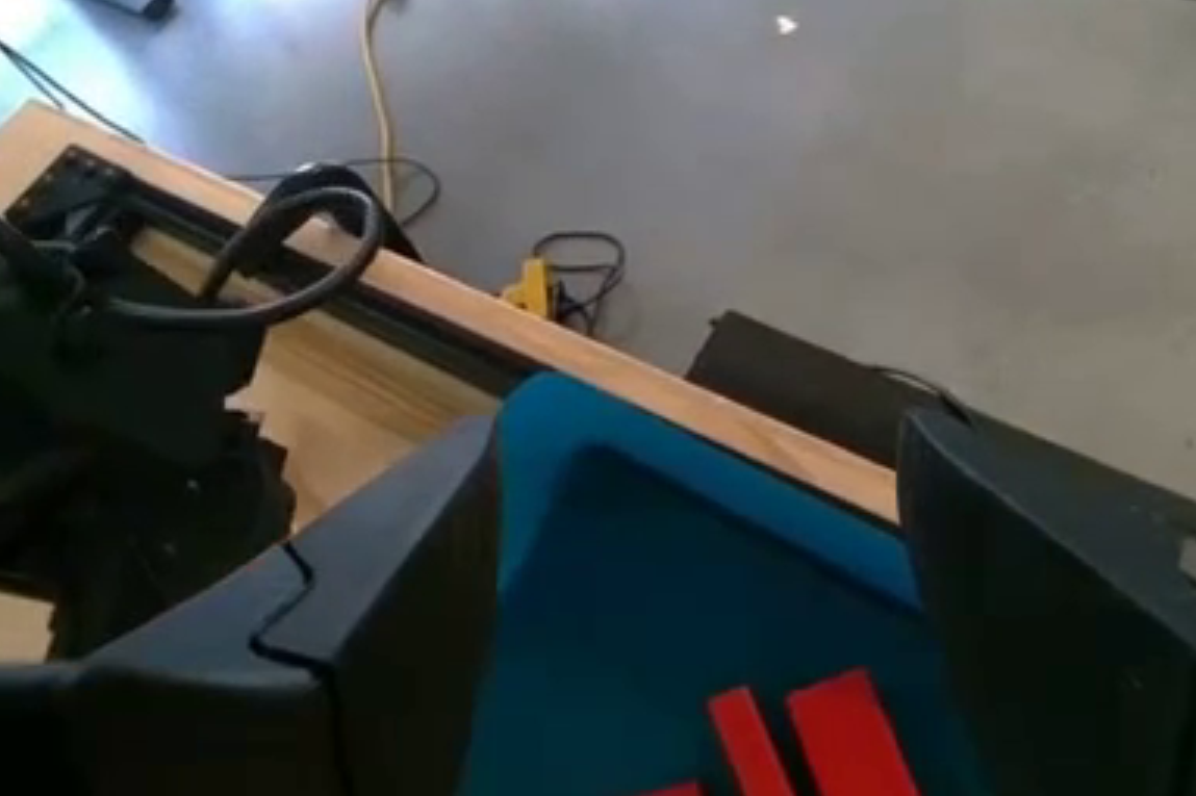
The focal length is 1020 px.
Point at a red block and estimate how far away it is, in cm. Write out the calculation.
Location: (857, 763)
Endpoints: (817, 784), (901, 750)
Apparent size = √((901 − 817)² + (784 − 750)²) = 91 px
Physical size ≈ 3.0 cm
Distance = focal length × physical size ÷ apparent size = 1020 × 3.0 ÷ 91 = 33.6 cm
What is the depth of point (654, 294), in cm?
156.9
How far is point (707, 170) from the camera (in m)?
1.682
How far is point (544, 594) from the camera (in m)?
0.423
